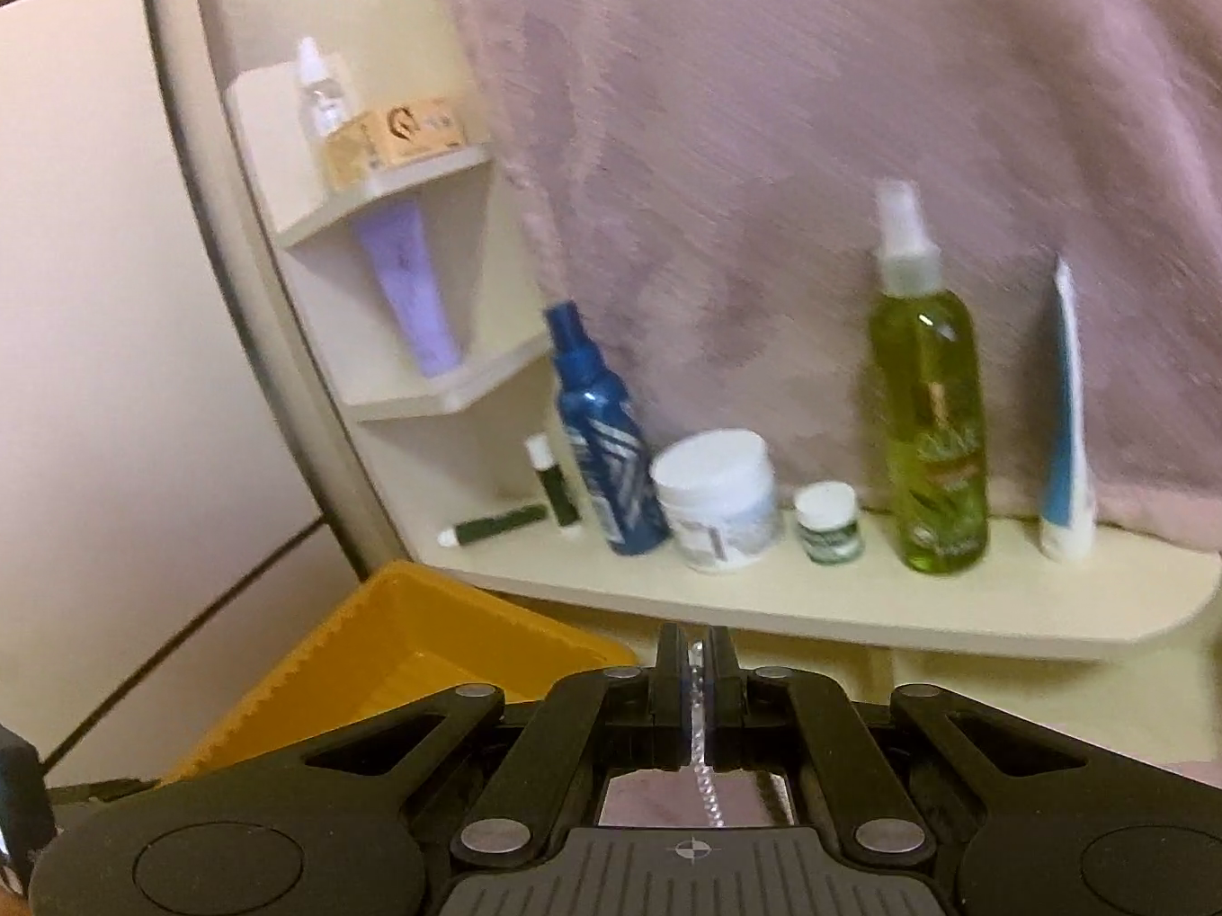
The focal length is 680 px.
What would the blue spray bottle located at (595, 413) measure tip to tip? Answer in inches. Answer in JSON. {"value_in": 6.1}
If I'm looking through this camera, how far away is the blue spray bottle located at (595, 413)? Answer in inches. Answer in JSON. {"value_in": 14.7}
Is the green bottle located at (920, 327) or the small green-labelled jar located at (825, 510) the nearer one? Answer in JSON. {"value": "green bottle"}
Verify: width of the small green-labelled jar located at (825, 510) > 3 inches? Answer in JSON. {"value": false}
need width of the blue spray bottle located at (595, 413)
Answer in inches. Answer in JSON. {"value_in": 1.5}
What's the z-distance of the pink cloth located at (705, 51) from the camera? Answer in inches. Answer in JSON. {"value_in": 10.8}
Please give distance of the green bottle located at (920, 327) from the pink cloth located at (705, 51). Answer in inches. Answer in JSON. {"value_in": 6.5}
